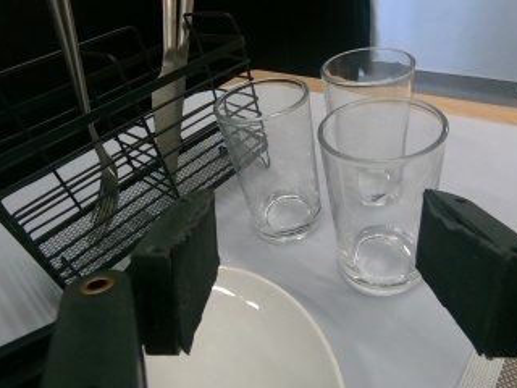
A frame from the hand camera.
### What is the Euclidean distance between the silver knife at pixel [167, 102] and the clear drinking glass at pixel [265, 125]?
roughly 13.6 centimeters

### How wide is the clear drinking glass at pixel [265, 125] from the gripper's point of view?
roughly 5.4 centimeters

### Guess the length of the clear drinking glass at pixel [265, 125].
roughly 12.2 centimeters

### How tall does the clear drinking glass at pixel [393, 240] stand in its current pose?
roughly 10.9 centimeters

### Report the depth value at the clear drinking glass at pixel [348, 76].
roughly 25.8 centimeters

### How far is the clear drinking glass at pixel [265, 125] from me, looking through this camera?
roughly 20.6 centimeters

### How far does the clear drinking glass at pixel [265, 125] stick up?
roughly 10.9 centimeters

